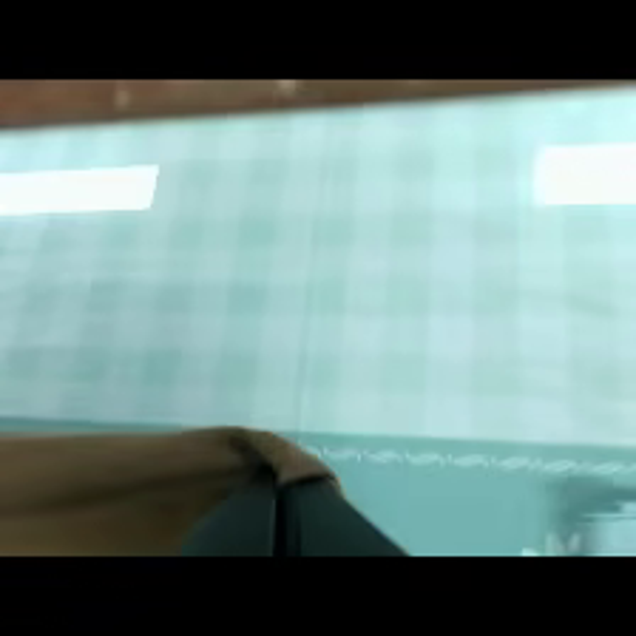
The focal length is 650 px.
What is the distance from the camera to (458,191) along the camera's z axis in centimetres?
65.6

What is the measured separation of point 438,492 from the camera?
548 mm

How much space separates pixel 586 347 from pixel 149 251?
1.462ft

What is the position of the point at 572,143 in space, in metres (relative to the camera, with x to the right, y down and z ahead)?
(0.294, -0.209, 0.650)

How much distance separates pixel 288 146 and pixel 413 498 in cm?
40.7

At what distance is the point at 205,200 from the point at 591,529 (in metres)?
0.493

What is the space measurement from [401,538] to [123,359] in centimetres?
32.4

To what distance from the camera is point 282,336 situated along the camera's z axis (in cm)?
63.7

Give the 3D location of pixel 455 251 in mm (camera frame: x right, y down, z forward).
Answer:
(174, -99, 631)

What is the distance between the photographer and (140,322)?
67.8 centimetres

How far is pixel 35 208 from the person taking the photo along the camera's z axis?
0.770 meters

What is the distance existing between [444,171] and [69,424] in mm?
459

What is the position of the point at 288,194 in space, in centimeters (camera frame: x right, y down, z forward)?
(1.3, -17.1, 69.9)

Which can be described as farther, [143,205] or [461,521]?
[143,205]

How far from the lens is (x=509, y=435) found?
553mm

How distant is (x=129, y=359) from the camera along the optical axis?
66.4cm

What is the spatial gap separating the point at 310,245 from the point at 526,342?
0.755 feet

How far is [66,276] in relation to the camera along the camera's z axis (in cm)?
72.2

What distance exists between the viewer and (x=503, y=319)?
59.4cm
